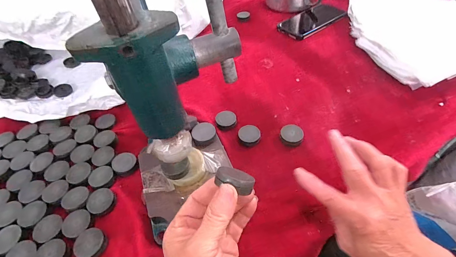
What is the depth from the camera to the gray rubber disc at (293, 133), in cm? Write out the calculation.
Edge pixels: (279, 135), (304, 135)
Physical span across the line of sight ~ 3.6 cm
Apparent span = 304 - 279 = 25 px
Focal length ~ 240 px
Depth = focal length * physical span / apparent span = 240 * 3.6 / 25 = 34.6 cm
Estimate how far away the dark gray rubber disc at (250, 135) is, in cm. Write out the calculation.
Edge pixels: (237, 135), (261, 135)
Physical span across the line of sight ~ 3.5 cm
Apparent span = 261 - 237 = 24 px
Depth = focal length * physical span / apparent span = 240 * 3.5 / 24 = 35.0 cm
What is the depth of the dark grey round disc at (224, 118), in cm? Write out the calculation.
Edge pixels: (215, 119), (237, 119)
Physical span across the line of sight ~ 3.5 cm
Apparent span = 237 - 215 = 22 px
Depth = focal length * physical span / apparent span = 240 * 3.5 / 22 = 38.2 cm
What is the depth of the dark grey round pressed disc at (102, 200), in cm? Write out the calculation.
Edge pixels: (86, 201), (115, 201)
Physical span across the line of sight ~ 3.7 cm
Apparent span = 115 - 86 = 29 px
Depth = focal length * physical span / apparent span = 240 * 3.7 / 29 = 30.6 cm
